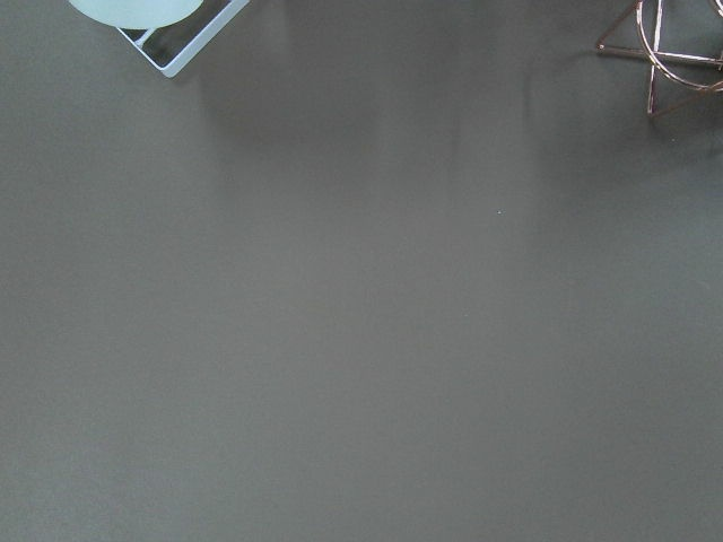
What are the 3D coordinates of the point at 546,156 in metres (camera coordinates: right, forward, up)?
(0.126, 0.360, 0.081)

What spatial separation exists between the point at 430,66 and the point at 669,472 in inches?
12.77

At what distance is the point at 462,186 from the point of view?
1.178ft

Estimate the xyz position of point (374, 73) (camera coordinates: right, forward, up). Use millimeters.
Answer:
(8, 358, 136)

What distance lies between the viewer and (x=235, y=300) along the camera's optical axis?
1.172 ft

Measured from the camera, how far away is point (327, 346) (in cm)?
35.8

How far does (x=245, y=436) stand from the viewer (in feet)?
1.173

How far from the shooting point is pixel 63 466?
0.356 meters

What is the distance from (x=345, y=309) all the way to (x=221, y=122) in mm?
152

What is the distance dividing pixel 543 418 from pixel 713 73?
26.6 centimetres

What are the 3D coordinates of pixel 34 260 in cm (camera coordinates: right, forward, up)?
(-22.2, 35.5, 0.9)

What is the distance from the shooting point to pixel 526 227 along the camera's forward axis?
14.16 inches

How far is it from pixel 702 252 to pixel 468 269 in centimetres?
16.2

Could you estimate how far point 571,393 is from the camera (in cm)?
36.0

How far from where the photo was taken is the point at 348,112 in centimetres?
35.8

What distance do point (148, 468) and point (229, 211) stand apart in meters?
0.183

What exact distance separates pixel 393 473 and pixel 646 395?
0.597 feet

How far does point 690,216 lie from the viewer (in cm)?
36.1
